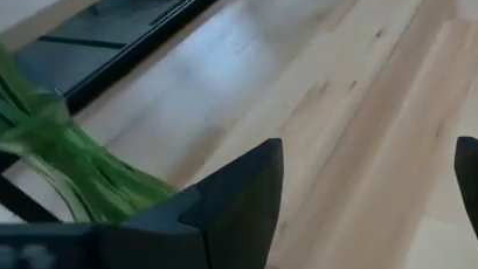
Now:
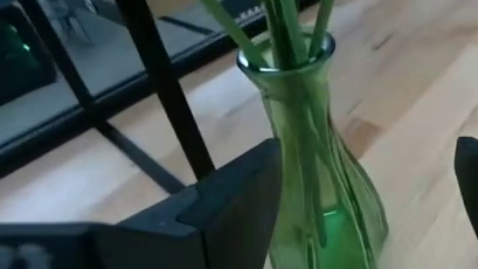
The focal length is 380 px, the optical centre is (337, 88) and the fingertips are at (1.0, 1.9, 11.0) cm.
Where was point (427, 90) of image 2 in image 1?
[272, 85]
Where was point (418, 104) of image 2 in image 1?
[263, 100]
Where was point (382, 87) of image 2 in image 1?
[237, 90]
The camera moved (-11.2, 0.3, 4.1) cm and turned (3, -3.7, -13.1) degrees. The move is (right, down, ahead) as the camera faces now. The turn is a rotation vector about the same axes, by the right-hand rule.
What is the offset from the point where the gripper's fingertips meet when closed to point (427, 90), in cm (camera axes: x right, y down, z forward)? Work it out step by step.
Same point in image 1: (272, 85)
Lens distortion: small
Corrected for the turn = (272, 85) rotated by (-3, 3.7, 13.1) degrees = (297, 93)
Parallax in x = 297 - 427 = -130 px
Pixels from centre = 297 - 337 = -40 px
Depth = (focal length · move right - pixels from centre · move ahead) / parallax = (380 · (-11.2) - (-40) · 4.1) / (-130) = (-4256 - (-164)) / (-130) = -4092 / (-130) = 31.5 cm
Right of the camera = (x - centre x) · depth / focal length = (427 - 337) · 31.5 / 380 = 7.5 cm
Down from the camera = (y - centre y) · depth / focal length = (90 - 88) · 31.5 / 380 = 0.2 cm
Offset = (right, down, depth) - fingertips = (7.5, 0.2, 31.5) - (1.0, 1.9, 11.0) = (6.5, -1.7, 20.5) cm
Between the fingers? no
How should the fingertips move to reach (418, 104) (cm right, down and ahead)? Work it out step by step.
Same point in image 1: (263, 100)
Lens distortion: small
Corrected for the turn = (263, 100) rotated by (-3, 3.7, 13.1) degrees = (285, 105)
Parallax in x = 285 - 418 = -133 px
Pixels from centre = 285 - 337 = -52 px
Depth = (focal length · move right - pixels from centre · move ahead) / parallax = (380 · (-11.2) - (-52) · 4.1) / (-133) = (-4256 - (-213.2)) / (-133) = -4042.8 / (-133) = 30.4 cm
Right of the camera = (x - centre x) · depth / focal length = (418 - 337) · 30.4 / 380 = 6.5 cm
Down from the camera = (y - centre y) · depth / focal length = (104 - 88) · 30.4 / 380 = 1.3 cm
Offset = (right, down, depth) - fingertips = (6.5, 1.3, 30.4) - (1.0, 1.9, 11.0) = (5.5, -0.6, 19.4) cm
Between the fingers? no
